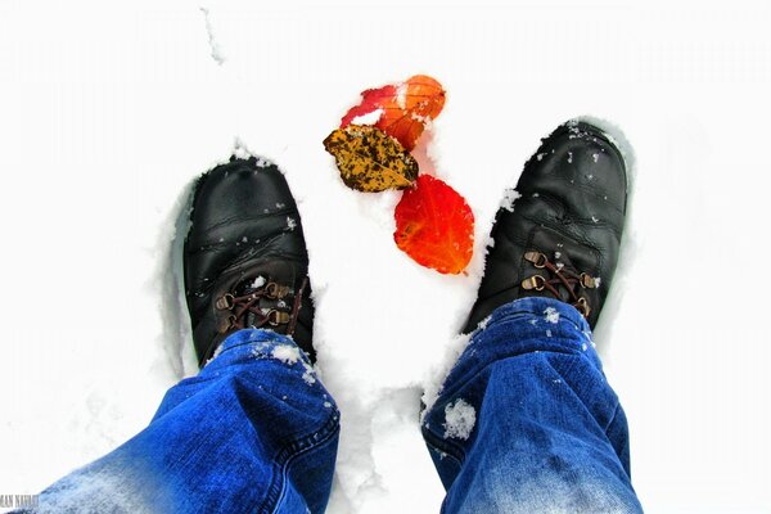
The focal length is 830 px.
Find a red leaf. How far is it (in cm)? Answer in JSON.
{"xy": [401, 108], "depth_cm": 66.4}
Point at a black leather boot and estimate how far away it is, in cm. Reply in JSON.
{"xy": [560, 225], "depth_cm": 73.2}
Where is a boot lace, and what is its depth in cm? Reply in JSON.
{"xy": [255, 309], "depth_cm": 71.0}
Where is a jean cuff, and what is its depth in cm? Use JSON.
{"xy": [258, 348], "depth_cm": 63.1}
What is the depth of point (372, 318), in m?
0.67
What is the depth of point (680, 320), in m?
0.74
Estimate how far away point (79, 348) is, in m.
0.71
